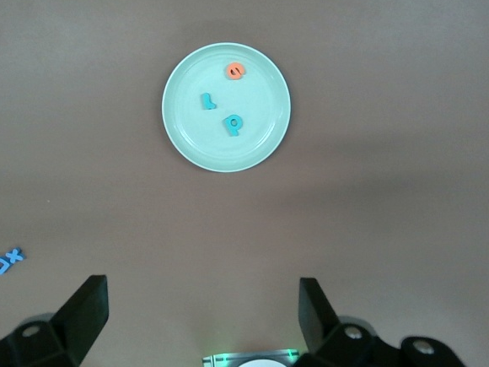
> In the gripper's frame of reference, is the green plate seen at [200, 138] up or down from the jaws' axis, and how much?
0.060 m up
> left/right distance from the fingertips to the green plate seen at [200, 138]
0.031 m to the left
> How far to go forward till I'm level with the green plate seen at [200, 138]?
0.379 m
